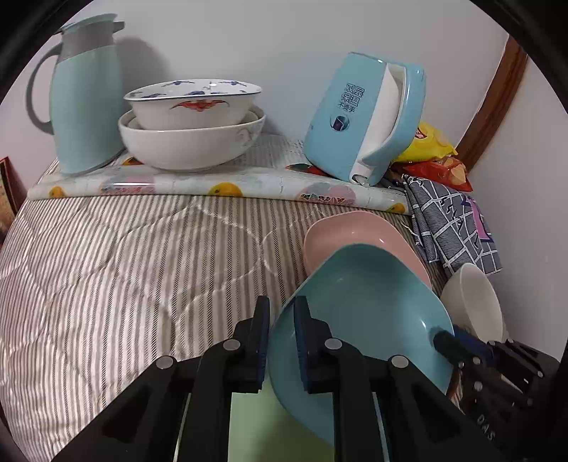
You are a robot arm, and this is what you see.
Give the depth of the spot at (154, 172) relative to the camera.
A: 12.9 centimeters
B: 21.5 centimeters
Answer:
B
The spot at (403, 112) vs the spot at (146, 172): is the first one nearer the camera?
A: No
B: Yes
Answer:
B
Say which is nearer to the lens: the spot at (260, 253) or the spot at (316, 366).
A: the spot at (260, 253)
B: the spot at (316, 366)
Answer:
B
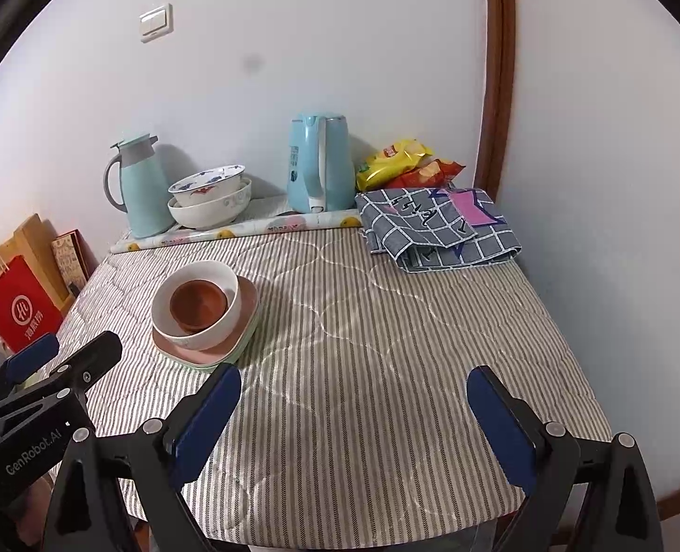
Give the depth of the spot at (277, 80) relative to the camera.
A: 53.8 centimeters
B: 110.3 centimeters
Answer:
A
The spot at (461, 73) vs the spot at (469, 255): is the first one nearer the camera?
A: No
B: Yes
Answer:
A
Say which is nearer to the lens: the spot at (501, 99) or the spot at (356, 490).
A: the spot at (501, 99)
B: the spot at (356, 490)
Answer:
B
